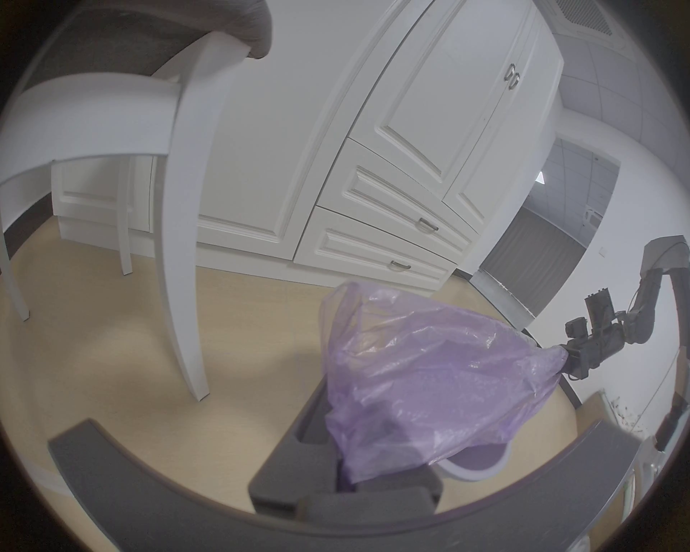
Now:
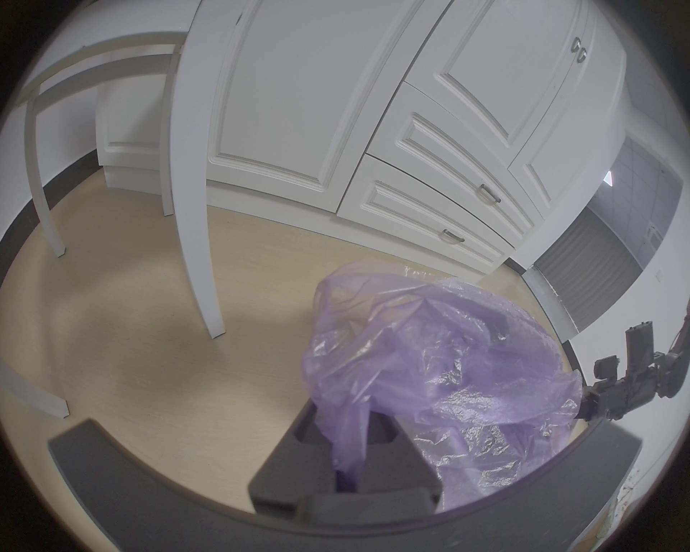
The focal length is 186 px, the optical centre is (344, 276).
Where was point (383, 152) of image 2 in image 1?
[332, 203]
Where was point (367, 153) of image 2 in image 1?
[317, 205]
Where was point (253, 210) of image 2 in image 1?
[213, 263]
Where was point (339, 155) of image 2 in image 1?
[292, 209]
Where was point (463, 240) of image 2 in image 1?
[409, 267]
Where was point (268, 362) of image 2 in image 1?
[256, 412]
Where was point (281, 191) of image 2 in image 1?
[239, 244]
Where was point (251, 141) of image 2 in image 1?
[208, 199]
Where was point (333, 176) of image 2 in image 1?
[288, 228]
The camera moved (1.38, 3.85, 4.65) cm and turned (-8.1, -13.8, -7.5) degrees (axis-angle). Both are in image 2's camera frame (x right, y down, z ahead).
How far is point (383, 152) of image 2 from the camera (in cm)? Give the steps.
In image 1: (332, 203)
Lens distortion: too large to triangulate
Estimated depth ~ 38.1 cm
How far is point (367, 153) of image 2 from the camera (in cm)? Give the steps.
In image 1: (317, 205)
Lens distortion: too large to triangulate
Estimated depth ~ 38.4 cm
